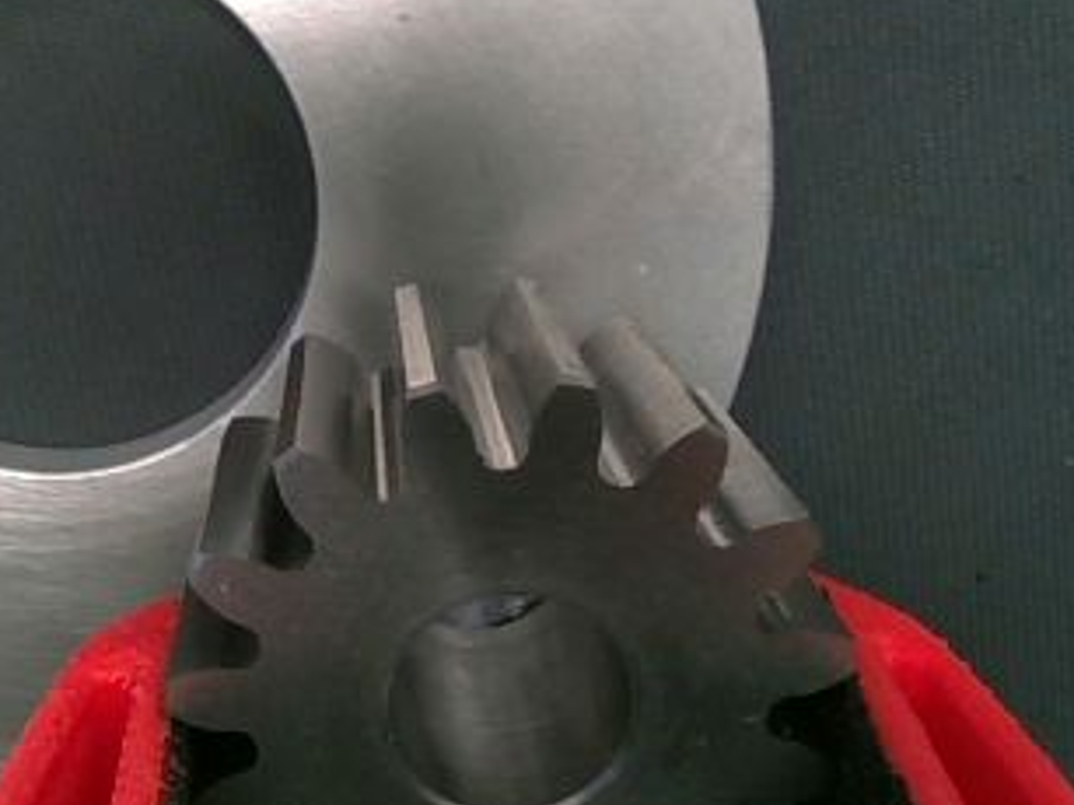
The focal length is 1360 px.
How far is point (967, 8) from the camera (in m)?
0.13
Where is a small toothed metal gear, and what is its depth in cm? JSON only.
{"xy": [557, 533], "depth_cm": 7.8}
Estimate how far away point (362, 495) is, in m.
0.08
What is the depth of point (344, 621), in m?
0.08
